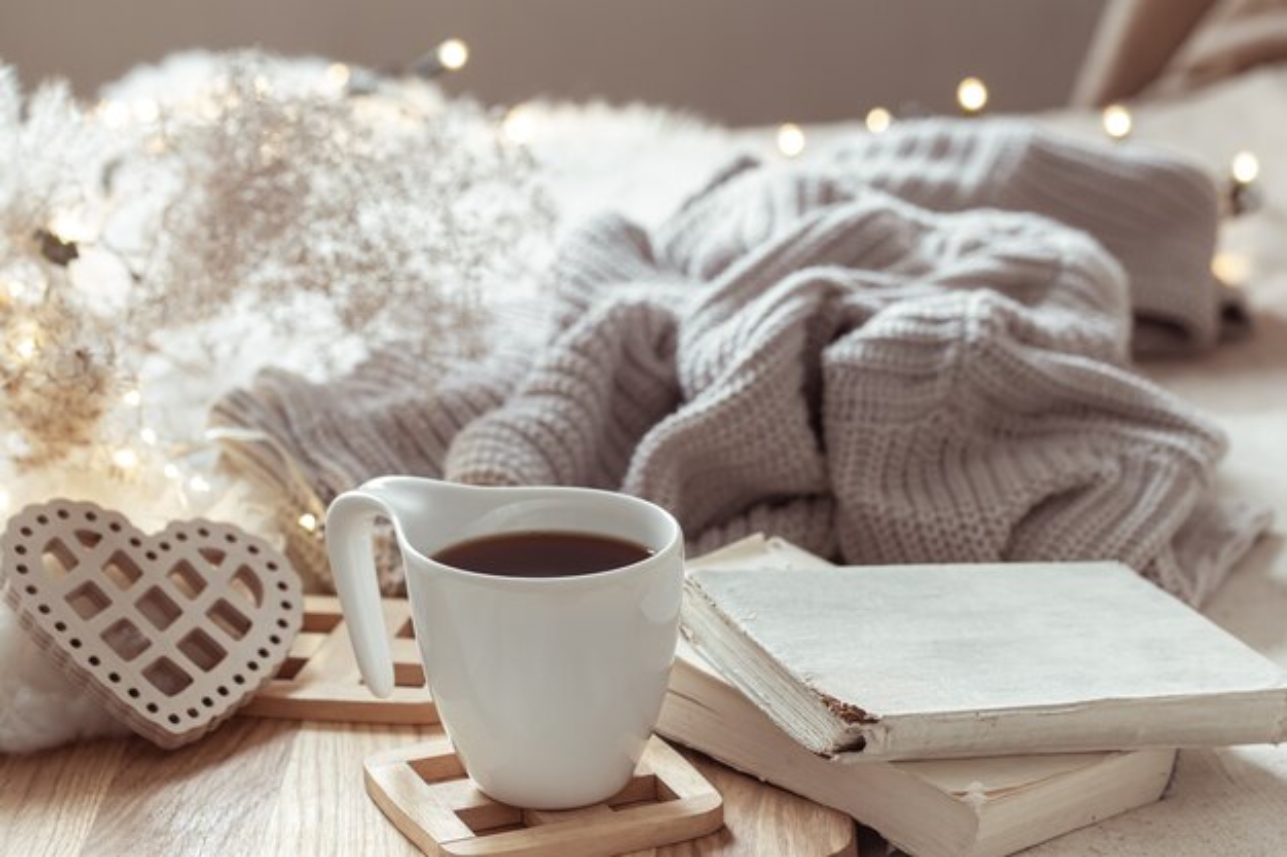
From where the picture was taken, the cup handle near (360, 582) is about 95.1 cm away.
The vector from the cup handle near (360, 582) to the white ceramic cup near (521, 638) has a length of 8.4 cm.
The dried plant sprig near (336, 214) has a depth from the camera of 121.8 cm.
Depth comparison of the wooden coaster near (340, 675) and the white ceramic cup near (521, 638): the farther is the wooden coaster.
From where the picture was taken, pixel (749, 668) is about 96.5 cm away.
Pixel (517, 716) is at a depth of 91.2 cm.
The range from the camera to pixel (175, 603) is 102.7 cm.
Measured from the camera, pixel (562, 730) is 91.5 cm away.
